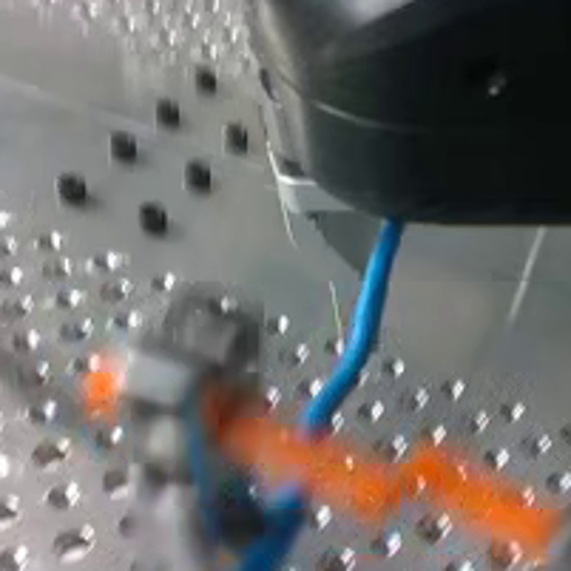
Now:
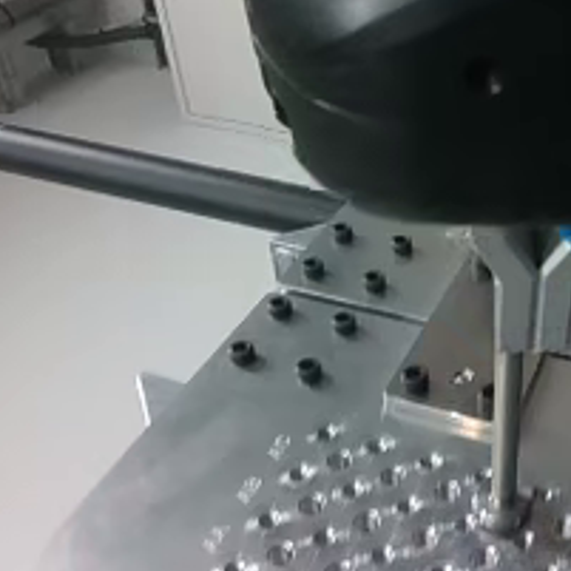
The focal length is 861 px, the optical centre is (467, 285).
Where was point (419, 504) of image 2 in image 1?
out of view
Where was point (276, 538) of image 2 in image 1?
out of view
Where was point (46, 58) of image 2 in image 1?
out of view
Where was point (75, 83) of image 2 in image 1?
out of view
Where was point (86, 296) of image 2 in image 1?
out of view
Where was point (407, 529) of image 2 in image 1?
out of view
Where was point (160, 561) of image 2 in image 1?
out of view
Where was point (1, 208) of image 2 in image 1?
out of view
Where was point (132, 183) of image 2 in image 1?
out of view
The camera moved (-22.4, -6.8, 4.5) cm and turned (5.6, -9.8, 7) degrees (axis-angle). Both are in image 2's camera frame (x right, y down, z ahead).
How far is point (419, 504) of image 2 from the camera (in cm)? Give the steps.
Match in image 1: out of view, so can't triangulate
Depth: about 28.6 cm
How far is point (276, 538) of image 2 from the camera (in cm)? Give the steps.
Match in image 1: out of view, so can't triangulate
Depth: about 27.5 cm
